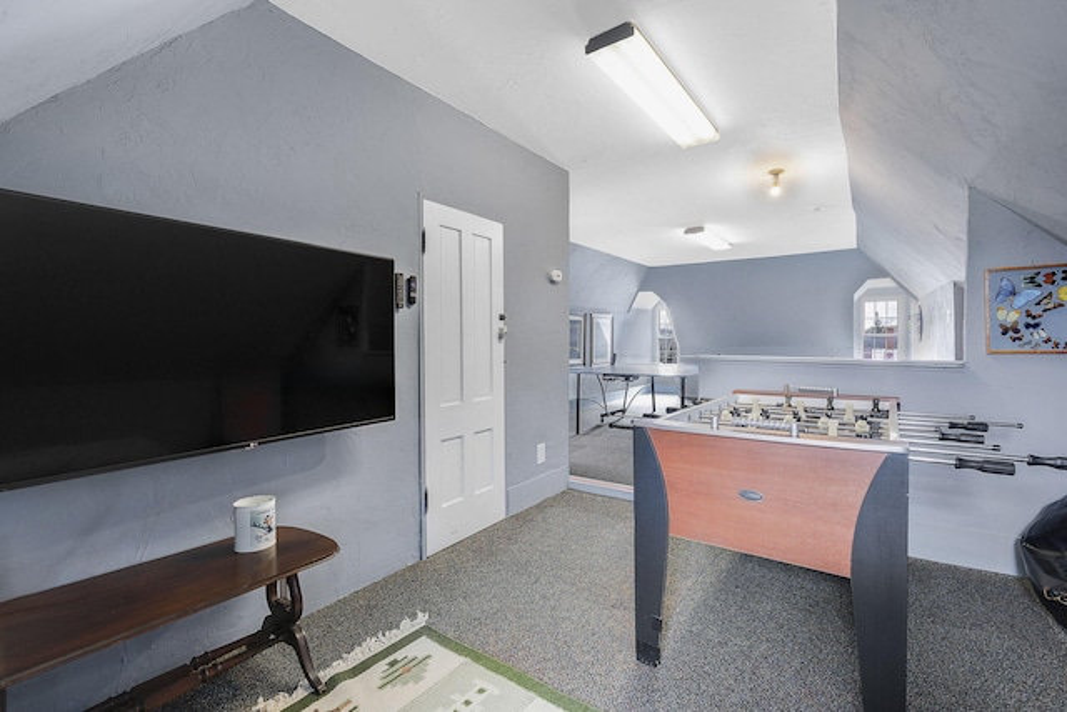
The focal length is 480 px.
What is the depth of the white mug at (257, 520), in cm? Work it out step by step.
Endpoints: (256, 495), (256, 552)
True size ≈ 18.8 cm
Apparent size = 552 − 495 = 57 px
Distance from the camera = focal length × true size / apparent size = 480 × 18.8 / 57 = 158.3 cm
